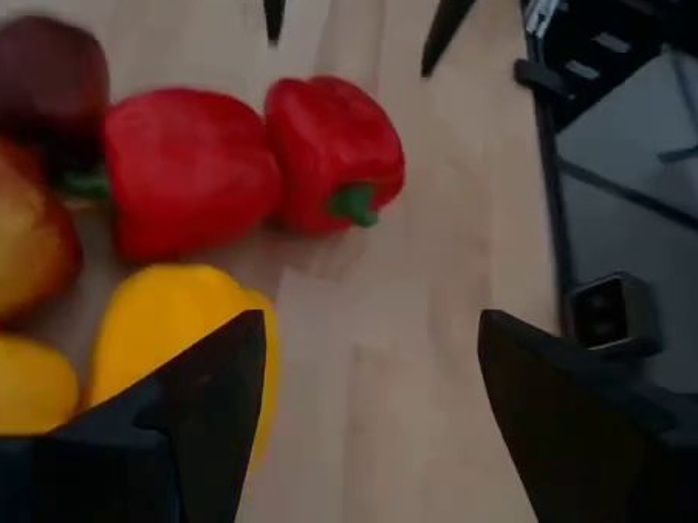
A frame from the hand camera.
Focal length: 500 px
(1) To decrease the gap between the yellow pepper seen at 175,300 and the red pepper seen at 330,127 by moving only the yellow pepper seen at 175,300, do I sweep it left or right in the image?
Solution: right
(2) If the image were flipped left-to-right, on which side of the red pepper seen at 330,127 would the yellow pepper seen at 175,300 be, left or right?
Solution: right
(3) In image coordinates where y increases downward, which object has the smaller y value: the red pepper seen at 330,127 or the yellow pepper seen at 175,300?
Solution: the red pepper
